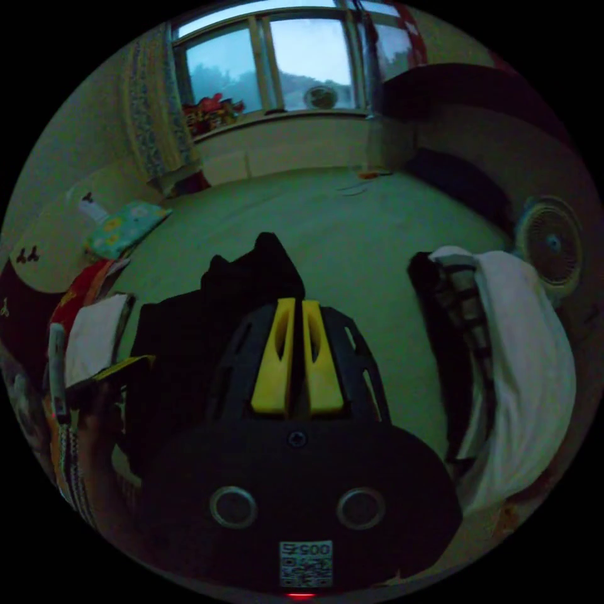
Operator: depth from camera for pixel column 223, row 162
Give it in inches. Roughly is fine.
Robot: 90
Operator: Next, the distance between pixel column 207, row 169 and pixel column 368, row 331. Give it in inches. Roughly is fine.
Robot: 145
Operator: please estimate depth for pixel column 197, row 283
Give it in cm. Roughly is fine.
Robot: 75
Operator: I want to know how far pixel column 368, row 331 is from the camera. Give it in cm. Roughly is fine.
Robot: 51
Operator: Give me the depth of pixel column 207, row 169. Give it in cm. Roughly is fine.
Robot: 232
